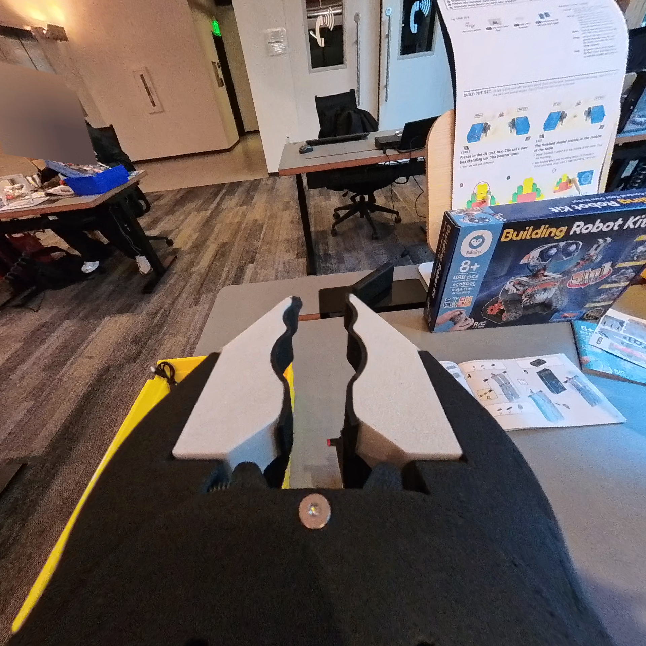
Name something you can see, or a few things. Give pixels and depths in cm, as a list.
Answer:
- printed poster (531, 105): 43.3 cm
- yellow parts bin (157, 388): 40.7 cm
- small brick assembly (329, 442): 38.1 cm
- grey table (576, 489): 33.0 cm
- booklet (524, 395): 42.1 cm
- blue kit box (524, 265): 43.2 cm

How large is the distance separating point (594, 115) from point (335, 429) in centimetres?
66.6

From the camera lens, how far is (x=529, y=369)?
0.457m

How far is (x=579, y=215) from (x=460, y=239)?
157 millimetres

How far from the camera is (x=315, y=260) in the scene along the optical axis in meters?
2.212

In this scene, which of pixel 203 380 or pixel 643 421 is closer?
pixel 203 380

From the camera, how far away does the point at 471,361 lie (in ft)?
1.557

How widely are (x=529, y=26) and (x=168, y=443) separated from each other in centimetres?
69.3

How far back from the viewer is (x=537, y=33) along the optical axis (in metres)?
0.415

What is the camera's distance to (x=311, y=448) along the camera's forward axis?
15.79 inches

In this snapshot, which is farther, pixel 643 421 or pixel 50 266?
pixel 50 266

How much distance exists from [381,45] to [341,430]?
4602 millimetres

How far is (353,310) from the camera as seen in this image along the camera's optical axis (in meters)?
0.118

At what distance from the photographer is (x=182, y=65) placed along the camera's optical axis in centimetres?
493.2

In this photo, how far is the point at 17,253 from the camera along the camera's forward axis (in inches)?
85.63

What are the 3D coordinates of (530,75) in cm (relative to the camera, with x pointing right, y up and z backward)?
(32.1, 38.4, -42.1)

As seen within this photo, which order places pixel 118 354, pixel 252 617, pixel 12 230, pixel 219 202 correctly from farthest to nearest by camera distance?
pixel 219 202
pixel 12 230
pixel 118 354
pixel 252 617

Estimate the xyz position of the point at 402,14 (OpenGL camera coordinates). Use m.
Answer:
(0.924, 3.594, -3.162)
